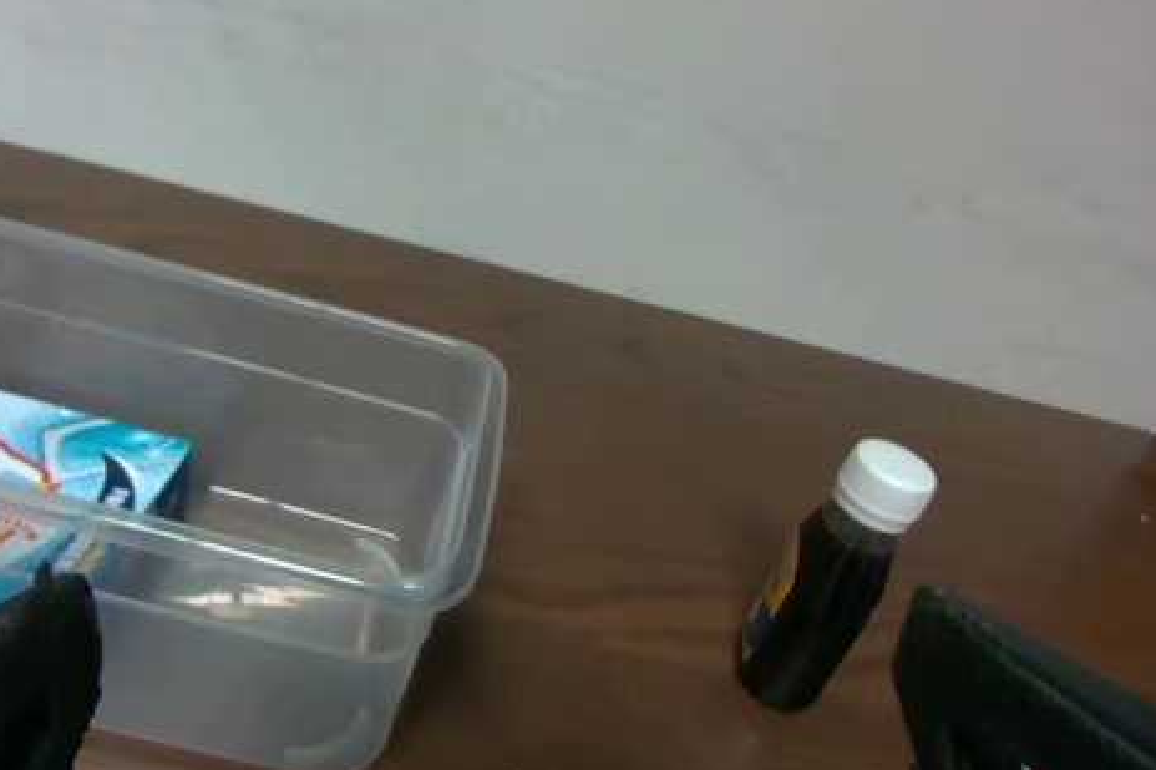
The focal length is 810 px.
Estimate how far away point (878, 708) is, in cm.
33.5
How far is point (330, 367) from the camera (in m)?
0.309
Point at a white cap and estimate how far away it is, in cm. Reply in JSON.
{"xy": [883, 479], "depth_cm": 27.8}
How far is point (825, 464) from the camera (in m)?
0.493
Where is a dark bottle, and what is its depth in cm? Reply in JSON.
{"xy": [810, 611], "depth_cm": 29.7}
